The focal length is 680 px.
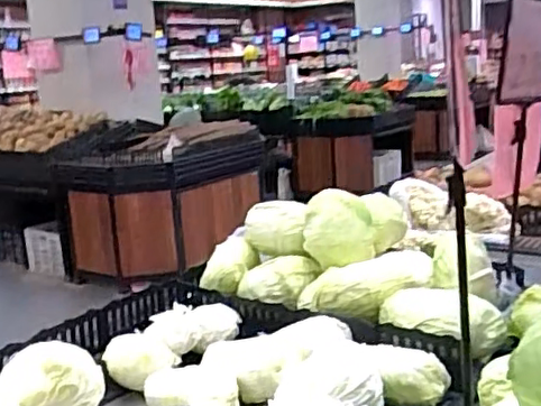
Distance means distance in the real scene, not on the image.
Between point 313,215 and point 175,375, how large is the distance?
489mm

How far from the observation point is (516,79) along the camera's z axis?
142.5cm

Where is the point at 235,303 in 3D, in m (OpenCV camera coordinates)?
(-0.078, 0.223, 1.508)

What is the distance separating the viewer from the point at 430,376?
1116 mm

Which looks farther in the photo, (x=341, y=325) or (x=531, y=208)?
(x=531, y=208)

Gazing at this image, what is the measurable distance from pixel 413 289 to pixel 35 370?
73.5 cm

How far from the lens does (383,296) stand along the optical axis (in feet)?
4.503

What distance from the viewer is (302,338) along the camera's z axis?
4.181 feet

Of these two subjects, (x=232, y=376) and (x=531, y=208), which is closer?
(x=232, y=376)

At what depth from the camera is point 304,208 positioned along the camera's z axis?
1.556 meters

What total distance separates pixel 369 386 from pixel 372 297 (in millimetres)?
340

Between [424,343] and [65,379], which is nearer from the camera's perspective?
[65,379]

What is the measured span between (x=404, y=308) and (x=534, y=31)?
651mm

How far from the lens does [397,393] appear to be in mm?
1135

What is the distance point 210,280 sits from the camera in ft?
5.260

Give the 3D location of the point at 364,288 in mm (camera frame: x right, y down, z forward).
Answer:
(189, 173, 1372)

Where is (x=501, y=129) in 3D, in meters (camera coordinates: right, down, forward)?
(0.513, -0.163, 1.507)

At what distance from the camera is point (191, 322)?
137.1 centimetres

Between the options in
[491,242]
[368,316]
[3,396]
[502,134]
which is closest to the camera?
[3,396]

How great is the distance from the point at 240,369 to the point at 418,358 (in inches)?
12.41

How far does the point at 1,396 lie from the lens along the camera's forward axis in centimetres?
108.3

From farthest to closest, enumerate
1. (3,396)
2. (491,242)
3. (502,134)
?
1. (491,242)
2. (502,134)
3. (3,396)

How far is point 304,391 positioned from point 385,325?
28.2cm
